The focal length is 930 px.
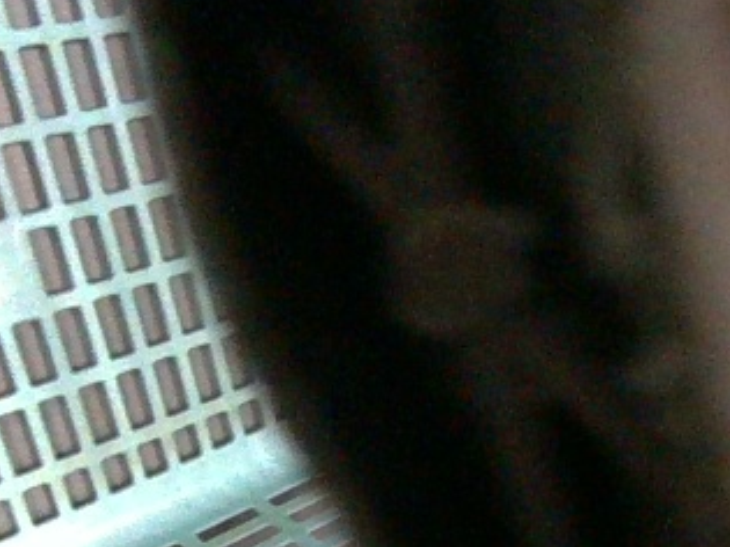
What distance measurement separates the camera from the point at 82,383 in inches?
12.68

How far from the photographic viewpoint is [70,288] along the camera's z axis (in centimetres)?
31.8

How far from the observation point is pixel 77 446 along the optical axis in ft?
1.057

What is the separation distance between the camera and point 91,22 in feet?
1.033

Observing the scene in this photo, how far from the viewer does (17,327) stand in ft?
1.017

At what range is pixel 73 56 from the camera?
313 mm

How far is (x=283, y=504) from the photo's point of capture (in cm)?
34.3

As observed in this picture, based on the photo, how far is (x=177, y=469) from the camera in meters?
0.340

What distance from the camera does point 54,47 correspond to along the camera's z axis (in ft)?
1.017
